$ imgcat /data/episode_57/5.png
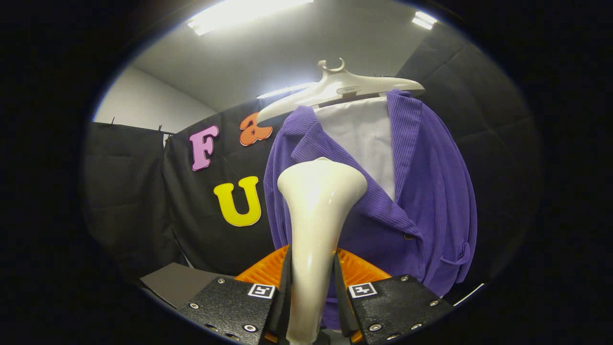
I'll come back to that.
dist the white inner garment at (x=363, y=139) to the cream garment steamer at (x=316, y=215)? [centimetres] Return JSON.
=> {"result_cm": 16.9}
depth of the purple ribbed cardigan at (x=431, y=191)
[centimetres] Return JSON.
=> {"result_cm": 18.8}
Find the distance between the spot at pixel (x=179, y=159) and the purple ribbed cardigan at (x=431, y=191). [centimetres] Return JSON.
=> {"result_cm": 131.5}
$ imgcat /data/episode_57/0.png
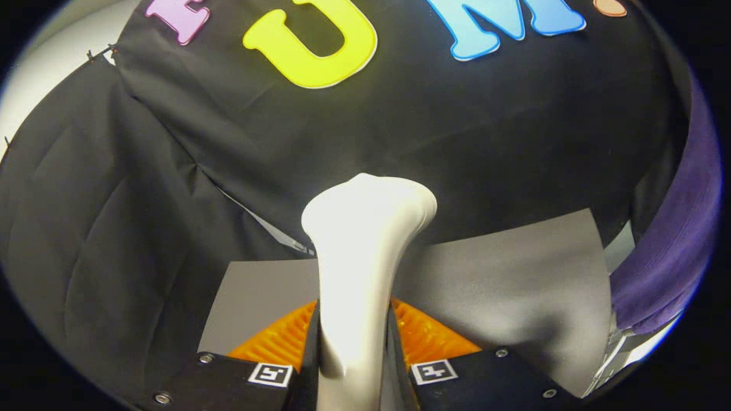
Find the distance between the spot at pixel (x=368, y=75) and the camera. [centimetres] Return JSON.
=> {"result_cm": 50.4}
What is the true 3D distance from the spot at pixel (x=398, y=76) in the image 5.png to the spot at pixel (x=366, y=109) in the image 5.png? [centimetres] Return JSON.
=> {"result_cm": 111.7}
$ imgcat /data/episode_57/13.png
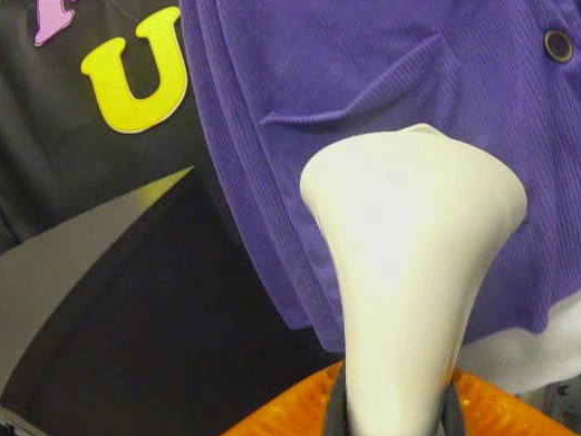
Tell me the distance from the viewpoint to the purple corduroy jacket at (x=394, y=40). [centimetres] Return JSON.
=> {"result_cm": 18.5}
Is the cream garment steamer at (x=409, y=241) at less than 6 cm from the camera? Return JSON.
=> {"result": false}
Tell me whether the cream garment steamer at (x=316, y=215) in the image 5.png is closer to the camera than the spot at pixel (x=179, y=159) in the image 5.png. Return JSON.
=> {"result": true}
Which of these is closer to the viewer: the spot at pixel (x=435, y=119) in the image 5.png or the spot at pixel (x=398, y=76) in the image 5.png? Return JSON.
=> {"result": "spot at pixel (x=435, y=119) in the image 5.png"}
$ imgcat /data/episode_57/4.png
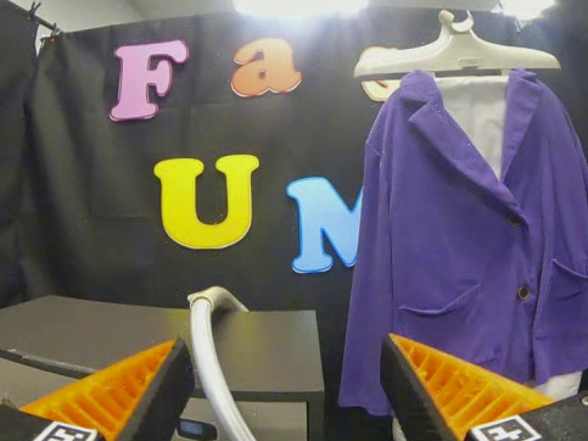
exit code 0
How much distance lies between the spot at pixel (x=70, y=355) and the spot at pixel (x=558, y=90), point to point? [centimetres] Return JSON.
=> {"result_cm": 158.9}
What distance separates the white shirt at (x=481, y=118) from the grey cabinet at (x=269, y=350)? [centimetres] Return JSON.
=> {"result_cm": 49.2}
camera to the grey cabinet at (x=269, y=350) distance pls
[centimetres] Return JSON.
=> {"result_cm": 45.9}
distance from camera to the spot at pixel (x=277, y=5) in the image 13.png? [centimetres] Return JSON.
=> {"result_cm": 19.3}
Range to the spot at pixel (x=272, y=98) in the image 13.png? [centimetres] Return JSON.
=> {"result_cm": 22.0}
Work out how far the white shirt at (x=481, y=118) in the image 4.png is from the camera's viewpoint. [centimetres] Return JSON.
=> {"result_cm": 55.9}
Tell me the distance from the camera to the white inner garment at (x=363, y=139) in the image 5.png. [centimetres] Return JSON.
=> {"result_cm": 23.0}
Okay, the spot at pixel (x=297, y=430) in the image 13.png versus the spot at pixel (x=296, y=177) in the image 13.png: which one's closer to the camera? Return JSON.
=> {"result": "spot at pixel (x=297, y=430) in the image 13.png"}
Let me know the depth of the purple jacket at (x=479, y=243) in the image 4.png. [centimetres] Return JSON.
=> {"result_cm": 53.4}
